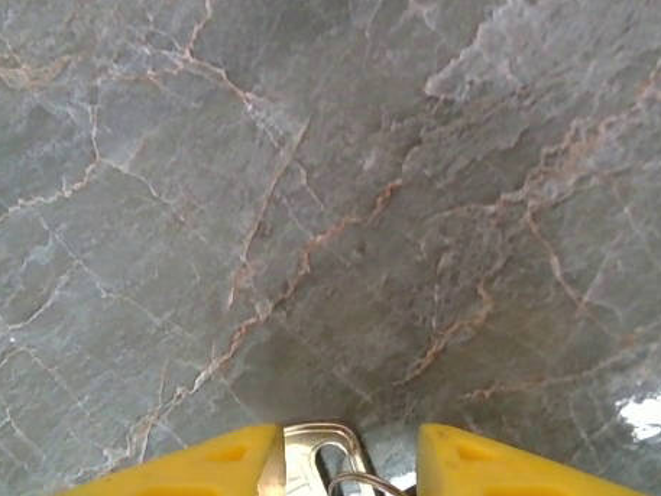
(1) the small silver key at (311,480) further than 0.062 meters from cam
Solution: yep
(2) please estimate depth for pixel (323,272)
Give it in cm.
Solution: ~9.9 centimeters
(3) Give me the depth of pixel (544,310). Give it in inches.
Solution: ~3.6 inches
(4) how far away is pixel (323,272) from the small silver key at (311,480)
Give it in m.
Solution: ~0.039 meters
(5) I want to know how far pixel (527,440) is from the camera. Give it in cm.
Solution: ~9.5 centimeters
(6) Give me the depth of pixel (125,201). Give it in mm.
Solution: ~105 millimeters
